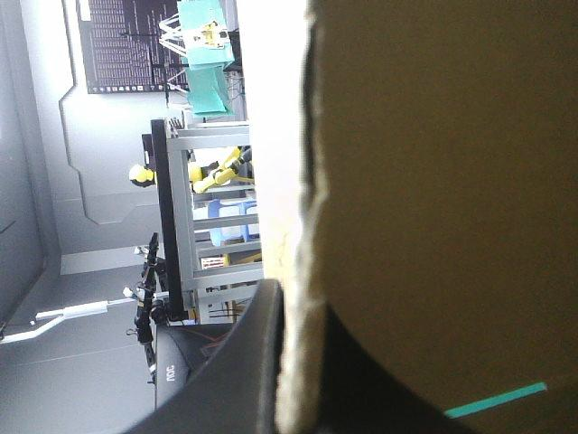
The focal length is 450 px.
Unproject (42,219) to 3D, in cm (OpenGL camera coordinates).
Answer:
(-244.0, -24.6, -453.9)

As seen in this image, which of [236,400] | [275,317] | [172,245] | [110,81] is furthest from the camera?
[110,81]

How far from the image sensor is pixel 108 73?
4369 mm

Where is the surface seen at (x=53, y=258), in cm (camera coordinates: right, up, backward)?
(-238.5, -65.3, -464.4)

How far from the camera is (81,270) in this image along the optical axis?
4.728m

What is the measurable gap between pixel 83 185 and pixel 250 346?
4910 millimetres

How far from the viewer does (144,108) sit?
4.506 m

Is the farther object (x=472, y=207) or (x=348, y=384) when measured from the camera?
(x=472, y=207)

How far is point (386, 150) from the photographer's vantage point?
9.8 cm

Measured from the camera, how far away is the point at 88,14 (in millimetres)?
4207

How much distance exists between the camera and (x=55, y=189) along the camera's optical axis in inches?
177.50

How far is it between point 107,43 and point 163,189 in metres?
3.592

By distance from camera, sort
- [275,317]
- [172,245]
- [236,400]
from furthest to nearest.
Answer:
[172,245] → [275,317] → [236,400]

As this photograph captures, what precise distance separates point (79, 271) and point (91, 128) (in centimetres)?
150.6

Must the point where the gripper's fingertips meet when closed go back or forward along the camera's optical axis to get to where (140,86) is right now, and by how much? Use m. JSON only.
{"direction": "forward", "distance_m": 4.337}

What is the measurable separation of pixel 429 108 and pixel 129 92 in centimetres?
473.4

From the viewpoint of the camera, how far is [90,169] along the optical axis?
4.526 meters

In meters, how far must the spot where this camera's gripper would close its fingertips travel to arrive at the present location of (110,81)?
4.734

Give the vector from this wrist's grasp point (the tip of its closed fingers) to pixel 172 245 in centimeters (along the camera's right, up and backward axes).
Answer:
(-33.9, -12.1, -122.4)

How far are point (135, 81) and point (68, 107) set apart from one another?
0.676m

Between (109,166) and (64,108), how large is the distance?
26.74 inches

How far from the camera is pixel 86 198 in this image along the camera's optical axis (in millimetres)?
4584

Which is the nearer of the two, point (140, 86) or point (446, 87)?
point (446, 87)

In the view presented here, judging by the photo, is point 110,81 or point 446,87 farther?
point 110,81

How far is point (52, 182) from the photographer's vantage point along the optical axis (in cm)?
448.5

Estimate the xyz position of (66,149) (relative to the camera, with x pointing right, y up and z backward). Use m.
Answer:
(-2.155, 0.445, -4.434)

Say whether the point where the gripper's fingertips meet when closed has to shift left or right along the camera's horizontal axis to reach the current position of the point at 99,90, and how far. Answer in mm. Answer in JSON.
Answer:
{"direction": "left", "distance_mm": 1806}
